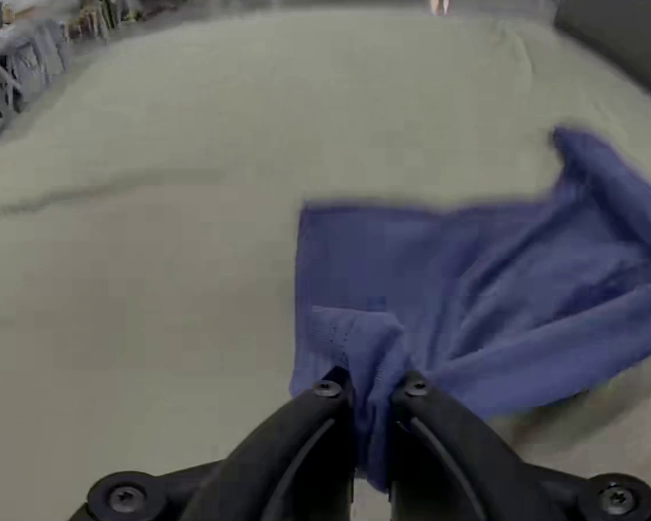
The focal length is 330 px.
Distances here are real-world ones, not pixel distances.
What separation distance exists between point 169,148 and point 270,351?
0.35 meters

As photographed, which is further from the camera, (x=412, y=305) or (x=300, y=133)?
(x=300, y=133)

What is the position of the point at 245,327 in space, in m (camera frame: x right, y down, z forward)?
(-0.072, 0.061, 0.290)

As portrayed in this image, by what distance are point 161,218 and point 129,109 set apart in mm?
357

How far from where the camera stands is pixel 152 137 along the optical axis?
473 mm

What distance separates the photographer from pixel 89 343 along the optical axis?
11.21 inches

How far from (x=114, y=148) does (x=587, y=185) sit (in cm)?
73.0

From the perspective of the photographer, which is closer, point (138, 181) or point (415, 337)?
point (415, 337)

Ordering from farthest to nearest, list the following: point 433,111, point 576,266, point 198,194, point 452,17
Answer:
point 452,17, point 433,111, point 198,194, point 576,266

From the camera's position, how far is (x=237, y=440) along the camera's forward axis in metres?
0.23

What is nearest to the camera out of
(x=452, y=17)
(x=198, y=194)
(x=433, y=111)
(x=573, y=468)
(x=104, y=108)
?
(x=573, y=468)

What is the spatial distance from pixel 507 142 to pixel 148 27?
404.9 cm

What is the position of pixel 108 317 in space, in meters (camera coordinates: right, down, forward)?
(-0.228, 0.064, 0.301)

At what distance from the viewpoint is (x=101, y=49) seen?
0.89 m

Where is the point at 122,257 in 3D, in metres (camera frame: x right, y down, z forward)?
(-0.237, 0.002, 0.341)

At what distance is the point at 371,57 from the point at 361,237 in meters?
0.49

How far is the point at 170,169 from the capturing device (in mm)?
421

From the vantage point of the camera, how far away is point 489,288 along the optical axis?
28.9cm

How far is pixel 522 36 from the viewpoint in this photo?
0.75 m

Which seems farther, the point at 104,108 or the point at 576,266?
the point at 104,108

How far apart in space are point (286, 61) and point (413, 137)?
0.37m

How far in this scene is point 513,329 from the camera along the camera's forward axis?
263 mm

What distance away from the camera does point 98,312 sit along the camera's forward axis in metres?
0.30
